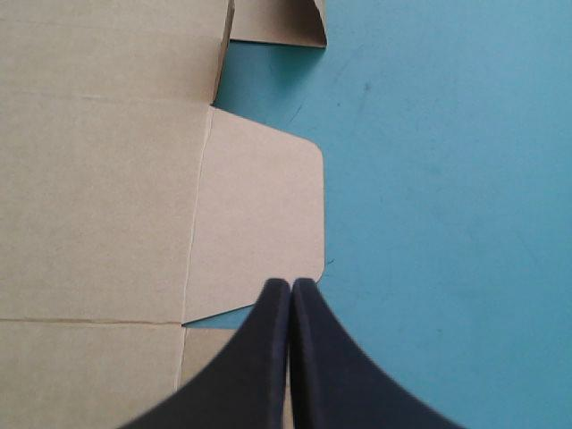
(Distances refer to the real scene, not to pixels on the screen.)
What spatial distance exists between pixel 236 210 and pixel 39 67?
22.4 cm

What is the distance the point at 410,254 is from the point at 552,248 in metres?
0.116

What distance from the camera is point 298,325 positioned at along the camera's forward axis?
9.4cm

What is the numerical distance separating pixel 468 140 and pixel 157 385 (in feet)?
1.050

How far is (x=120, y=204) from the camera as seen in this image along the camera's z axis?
0.333 m

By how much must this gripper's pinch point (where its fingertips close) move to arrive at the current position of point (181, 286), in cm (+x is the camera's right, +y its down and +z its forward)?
(-7.2, 3.2, 18.2)

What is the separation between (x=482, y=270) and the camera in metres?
0.335

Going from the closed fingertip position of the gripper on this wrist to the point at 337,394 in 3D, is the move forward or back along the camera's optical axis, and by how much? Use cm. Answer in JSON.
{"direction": "back", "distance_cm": 5.4}

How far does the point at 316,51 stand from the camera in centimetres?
44.1

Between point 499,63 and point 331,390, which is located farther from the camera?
point 499,63

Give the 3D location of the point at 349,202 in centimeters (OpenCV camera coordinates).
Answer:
(5.2, 0.7, 35.4)

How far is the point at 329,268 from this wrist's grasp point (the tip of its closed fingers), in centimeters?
20.5

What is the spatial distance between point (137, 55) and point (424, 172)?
0.281 meters

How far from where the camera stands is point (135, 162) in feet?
1.160

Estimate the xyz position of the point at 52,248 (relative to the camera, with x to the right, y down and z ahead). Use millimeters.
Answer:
(-162, 38, 310)

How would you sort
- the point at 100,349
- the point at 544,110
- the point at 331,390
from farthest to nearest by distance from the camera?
the point at 544,110 → the point at 100,349 → the point at 331,390

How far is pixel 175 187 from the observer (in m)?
0.345

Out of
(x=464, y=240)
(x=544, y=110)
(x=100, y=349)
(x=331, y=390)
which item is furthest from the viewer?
(x=544, y=110)

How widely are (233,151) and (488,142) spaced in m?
0.228

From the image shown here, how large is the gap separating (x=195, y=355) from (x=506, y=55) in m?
0.418

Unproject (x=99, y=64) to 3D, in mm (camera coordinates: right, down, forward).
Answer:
(-167, -117, 403)

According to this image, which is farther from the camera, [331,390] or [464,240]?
[464,240]

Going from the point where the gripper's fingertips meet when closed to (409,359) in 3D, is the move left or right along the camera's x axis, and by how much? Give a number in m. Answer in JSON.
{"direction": "right", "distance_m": 0.082}

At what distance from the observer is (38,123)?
0.363 metres

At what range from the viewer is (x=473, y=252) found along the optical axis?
0.342 m

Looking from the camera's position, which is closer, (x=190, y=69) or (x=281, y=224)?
(x=281, y=224)

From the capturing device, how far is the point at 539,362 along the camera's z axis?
303 millimetres
